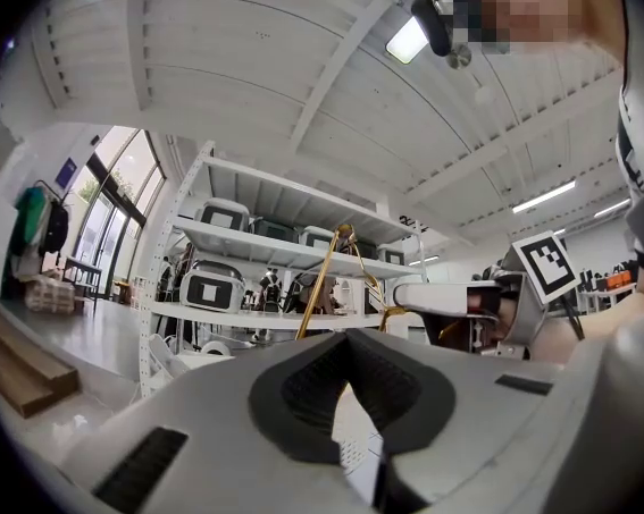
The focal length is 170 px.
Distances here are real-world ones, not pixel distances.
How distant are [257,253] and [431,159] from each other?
2234 millimetres

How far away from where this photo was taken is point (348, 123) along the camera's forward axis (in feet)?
4.73

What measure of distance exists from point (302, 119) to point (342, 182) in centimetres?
89.7

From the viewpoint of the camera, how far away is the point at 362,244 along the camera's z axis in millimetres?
1304

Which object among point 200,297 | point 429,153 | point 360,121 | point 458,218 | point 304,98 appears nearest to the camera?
point 200,297

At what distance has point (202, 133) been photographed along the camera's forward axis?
1.34 meters

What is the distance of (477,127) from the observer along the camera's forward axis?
1.10m

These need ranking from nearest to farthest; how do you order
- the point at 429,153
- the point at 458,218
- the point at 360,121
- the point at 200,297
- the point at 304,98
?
the point at 200,297
the point at 304,98
the point at 360,121
the point at 429,153
the point at 458,218

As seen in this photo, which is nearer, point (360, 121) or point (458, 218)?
point (360, 121)

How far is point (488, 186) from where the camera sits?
6.155 feet

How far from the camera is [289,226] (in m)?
1.11

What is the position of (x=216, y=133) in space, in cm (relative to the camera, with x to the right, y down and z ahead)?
(-111.6, -125.6, 138.9)

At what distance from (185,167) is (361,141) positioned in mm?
5171

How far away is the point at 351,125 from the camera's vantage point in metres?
1.47

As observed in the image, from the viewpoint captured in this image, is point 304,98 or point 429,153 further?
point 429,153

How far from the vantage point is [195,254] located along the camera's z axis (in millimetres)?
1153

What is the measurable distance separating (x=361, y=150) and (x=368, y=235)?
1038 mm

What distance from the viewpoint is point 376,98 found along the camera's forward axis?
3.741ft

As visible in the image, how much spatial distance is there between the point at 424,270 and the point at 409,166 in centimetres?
140.9

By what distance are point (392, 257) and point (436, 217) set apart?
2263 millimetres

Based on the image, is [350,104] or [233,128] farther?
[233,128]

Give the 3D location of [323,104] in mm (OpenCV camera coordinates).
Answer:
(-16, -1421, 1273)

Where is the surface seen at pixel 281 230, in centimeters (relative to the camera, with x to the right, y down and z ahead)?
(-26.0, -16.4, 106.8)
